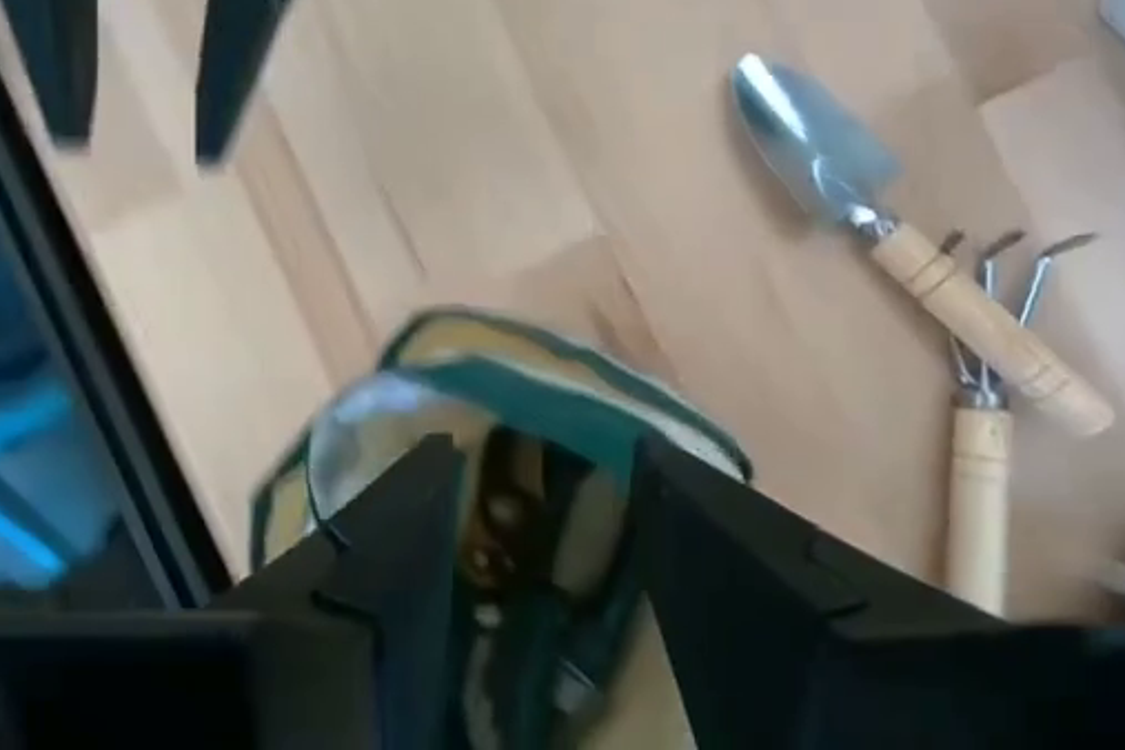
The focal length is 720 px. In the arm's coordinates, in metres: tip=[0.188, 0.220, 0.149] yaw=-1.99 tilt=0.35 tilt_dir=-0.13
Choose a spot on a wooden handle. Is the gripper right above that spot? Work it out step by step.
Wooden handle: at (1037, 376)
Going straight down, the gripper lands at: (558, 384)
Error right in the picture ≈ 0.159 m
Error up in the picture ≈ 0.006 m
Picture right, in the arm's axes = (cos(yaw), sin(yaw)) = (cos(-1.99), sin(-1.99)) = (-0.407, -0.913)
Picture up, in the arm's axes = (-sin(yaw), cos(yaw)) = (0.913, -0.407)
Move = error right × picture right + error up × picture up = 0.159 × (-0.407, -0.913) + 0.006 × (0.913, -0.407) = (-0.059, -0.148) m
New position = tip + move = (0.188, 0.220) + (-0.059, -0.148) = (0.129, 0.072) m
Length of the move = √((-0.059)² + (-0.148)²) = 0.159 m
Lined up (within 0.02 m)? 0.159 ≥ 0.02, so no
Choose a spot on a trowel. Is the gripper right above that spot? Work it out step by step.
Trowel: at (835, 169)
Going straight down, the gripper lands at: (558, 384)
Error right in the picture ≈ 0.099 m
Error up in the picture ≈ 0.079 m
Picture right, in the arm's axes = (cos(yaw), sin(yaw)) = (cos(-1.99), sin(-1.99)) = (-0.407, -0.913)
Picture up, in the arm's axes = (-sin(yaw), cos(yaw)) = (0.913, -0.407)
Move = error right × picture right + error up × picture up = 0.099 × (-0.407, -0.913) + 0.079 × (0.913, -0.407) = (0.032, -0.123) m
New position = tip + move = (0.188, 0.220) + (0.032, -0.123) = (0.220, 0.097) m
Length of the move = √(0.032² + (-0.123)²) = 0.127 m
Lined up (within 0.02 m)? 0.127 ≥ 0.02, so no
